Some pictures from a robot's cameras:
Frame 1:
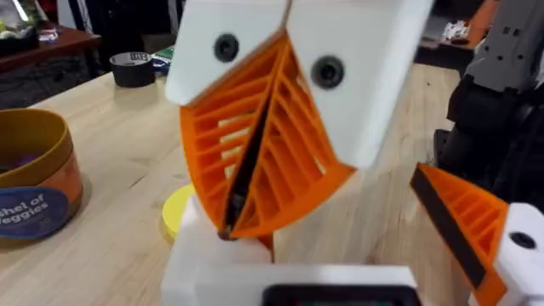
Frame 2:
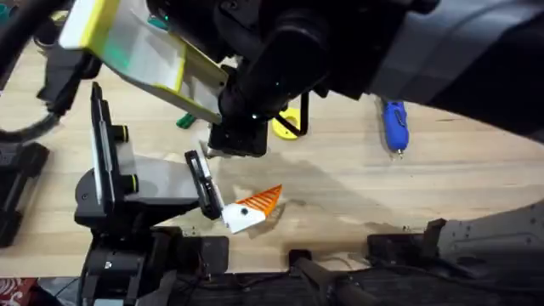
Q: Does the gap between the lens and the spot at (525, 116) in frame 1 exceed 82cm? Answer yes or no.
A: no
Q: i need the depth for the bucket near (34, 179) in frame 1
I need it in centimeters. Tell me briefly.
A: Somewhere near 29.4cm.
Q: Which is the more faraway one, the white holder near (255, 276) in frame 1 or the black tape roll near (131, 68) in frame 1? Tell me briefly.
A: The farther one is the black tape roll.
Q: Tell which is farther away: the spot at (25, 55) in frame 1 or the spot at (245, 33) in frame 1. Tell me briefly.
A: The spot at (25, 55) in frame 1, by depth.
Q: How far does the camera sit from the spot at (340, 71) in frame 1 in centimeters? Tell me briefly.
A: Depth: 11.2cm.
